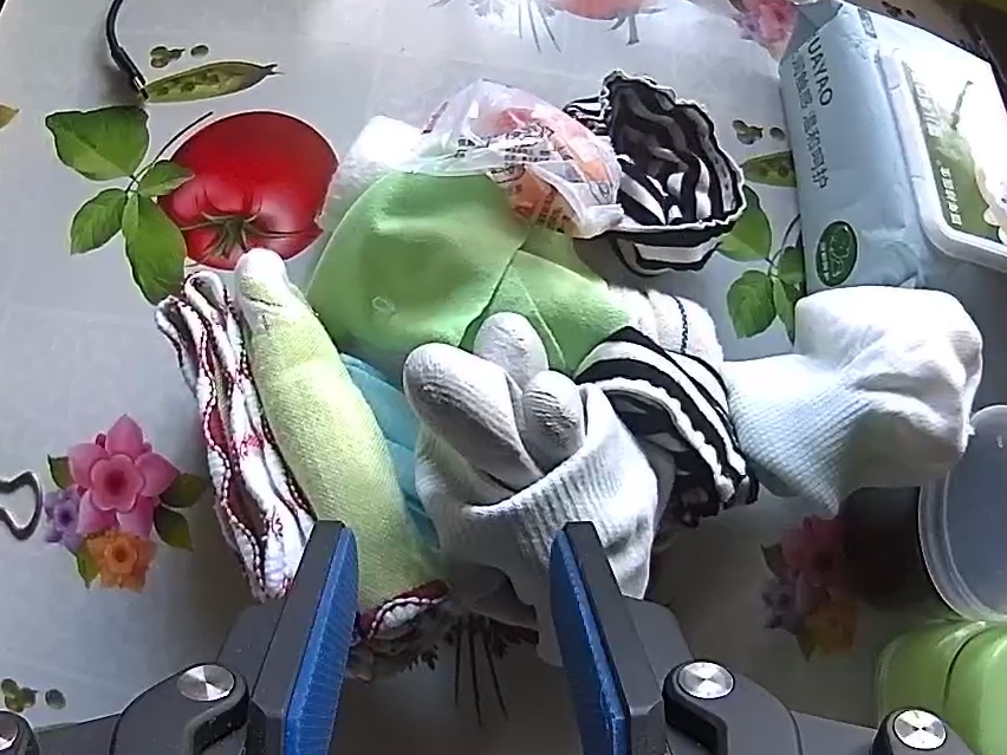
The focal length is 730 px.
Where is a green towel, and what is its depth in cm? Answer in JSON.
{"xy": [422, 256], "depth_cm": 19.9}
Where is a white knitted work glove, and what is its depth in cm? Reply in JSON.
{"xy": [868, 401], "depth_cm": 17.0}
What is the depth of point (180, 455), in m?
0.23
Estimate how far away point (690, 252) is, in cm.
21.4
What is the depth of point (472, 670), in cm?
21.2
